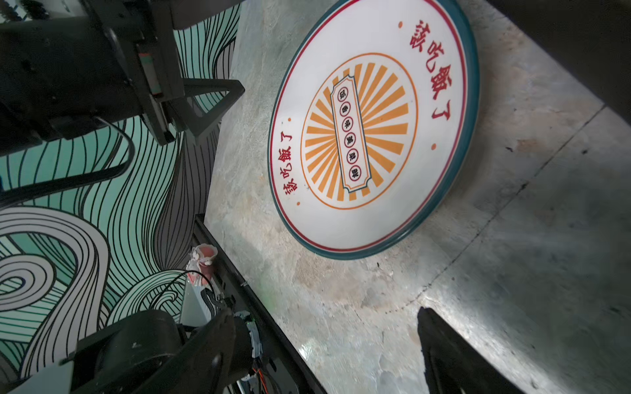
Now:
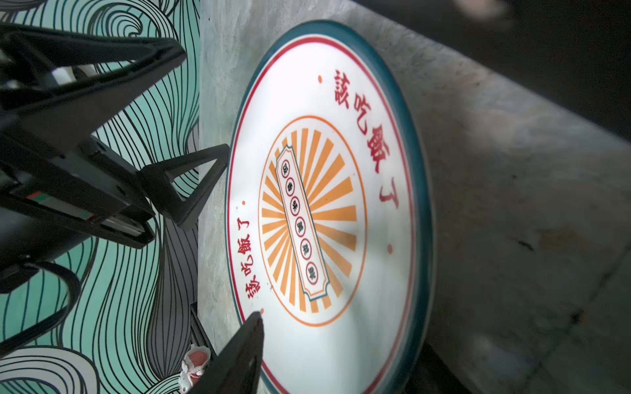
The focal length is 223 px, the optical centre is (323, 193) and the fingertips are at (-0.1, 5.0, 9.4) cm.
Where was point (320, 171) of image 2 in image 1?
[380, 97]
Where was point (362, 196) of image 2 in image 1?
[416, 116]
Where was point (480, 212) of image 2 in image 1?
[488, 130]
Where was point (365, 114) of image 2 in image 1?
[437, 57]
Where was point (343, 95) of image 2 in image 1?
[419, 41]
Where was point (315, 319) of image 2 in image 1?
[351, 204]
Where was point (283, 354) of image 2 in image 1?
[315, 228]
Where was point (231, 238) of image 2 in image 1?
[273, 147]
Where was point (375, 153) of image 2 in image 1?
[437, 85]
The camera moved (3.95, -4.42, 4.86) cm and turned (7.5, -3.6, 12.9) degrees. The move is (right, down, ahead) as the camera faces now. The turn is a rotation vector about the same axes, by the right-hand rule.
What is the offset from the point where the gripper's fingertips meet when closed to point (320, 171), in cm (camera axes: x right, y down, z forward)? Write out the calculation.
Match in image 1: (380, 97)
Lens distortion: small, but non-square pixels can throw off triangulation
Estimated depth ≈ 12.7 cm
Right of the camera = (x - centre x) * depth / focal length = (320 - 323) * 12.7 / 223 = -0.2 cm
Down from the camera = (y - centre y) * depth / focal length = (171 - 193) * 12.7 / 223 = -1.3 cm
Offset = (right, down, depth) - fingertips = (-0.2, -1.3, 12.7) - (-0.1, 5.0, 9.4) = (-0.1, -6.3, 3.3) cm
Between the fingers? no
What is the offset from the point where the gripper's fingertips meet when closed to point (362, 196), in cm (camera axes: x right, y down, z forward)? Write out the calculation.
Match in image 1: (416, 116)
Lens distortion: small, but non-square pixels can throw off triangulation
Estimated depth ≈ 10.0 cm
Right of the camera = (x - centre x) * depth / focal length = (362 - 323) * 10.0 / 223 = 1.7 cm
Down from the camera = (y - centre y) * depth / focal length = (196 - 193) * 10.0 / 223 = 0.1 cm
Offset = (right, down, depth) - fingertips = (1.7, 0.1, 10.0) - (-0.1, 5.0, 9.4) = (1.8, -4.9, 0.6) cm
Between the fingers? no
